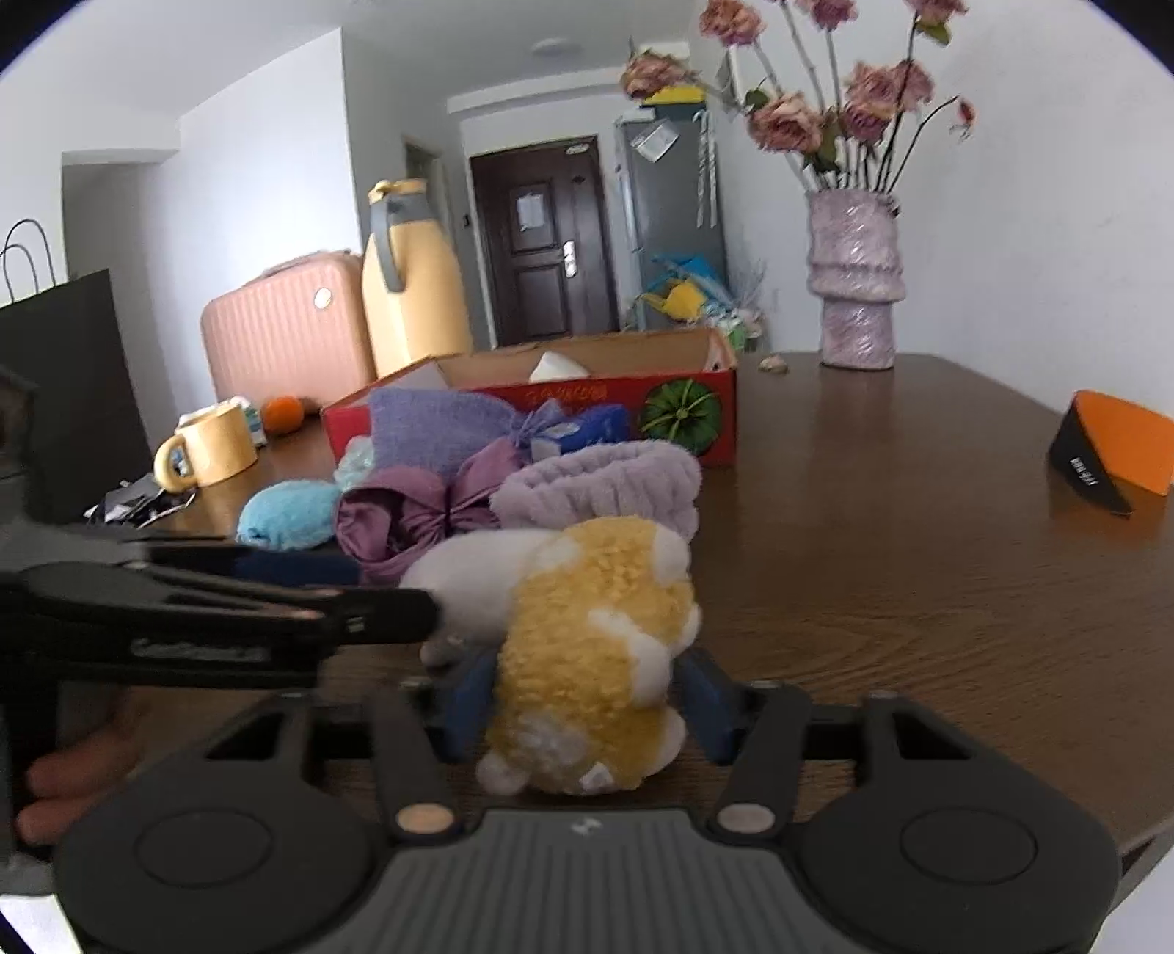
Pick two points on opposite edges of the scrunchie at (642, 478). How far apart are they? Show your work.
Actual size: about 9.4 cm
Opposite edges: (505, 479), (698, 491)
Apparent size = sqrt((698 - 505)^2 + (491 - 479)^2) = 193 px
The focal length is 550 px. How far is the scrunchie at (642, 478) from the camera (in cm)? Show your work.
Depth = focal length * actual size / apparent size = 550 * 9.4 / 193 = 26.8 cm
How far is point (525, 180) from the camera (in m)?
4.227
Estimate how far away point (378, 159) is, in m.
2.633
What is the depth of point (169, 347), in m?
2.829
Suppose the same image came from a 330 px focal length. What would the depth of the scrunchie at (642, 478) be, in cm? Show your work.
Depth = focal length * actual size / apparent size = 330 * 9.4 / 193 = 16.1 cm
